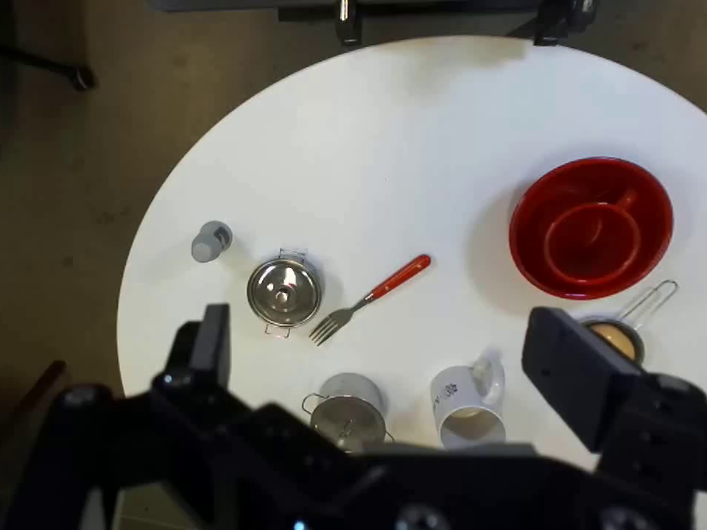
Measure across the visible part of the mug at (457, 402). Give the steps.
Physical span: about 9.1 cm
Opposite edges: (432, 407), (503, 395)
Apparent span = sqrt((503 - 432)^2 + (407 - 395)^2) = 72 px
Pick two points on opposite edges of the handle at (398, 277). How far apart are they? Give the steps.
Physical span: about 9.8 cm
Opposite edges: (368, 298), (429, 257)
Apparent span = sqrt((429 - 368)^2 + (298 - 257)^2) = 73 px
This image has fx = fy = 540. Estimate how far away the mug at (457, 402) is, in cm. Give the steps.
Distance from the camera = focal length * physical span / apparent span = 540 * 9.1 / 72 = 68.2 cm
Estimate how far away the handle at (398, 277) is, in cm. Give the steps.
Distance from the camera = focal length * physical span / apparent span = 540 * 9.8 / 73 = 72.5 cm
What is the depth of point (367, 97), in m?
0.657
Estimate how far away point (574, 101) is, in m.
0.611
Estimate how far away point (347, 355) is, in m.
0.775
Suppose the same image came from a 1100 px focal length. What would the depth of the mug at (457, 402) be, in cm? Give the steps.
Distance from the camera = focal length * physical span / apparent span = 1100 * 9.1 / 72 = 139.0 cm
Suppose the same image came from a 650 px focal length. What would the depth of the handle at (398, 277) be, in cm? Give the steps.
Distance from the camera = focal length * physical span / apparent span = 650 * 9.8 / 73 = 87.3 cm
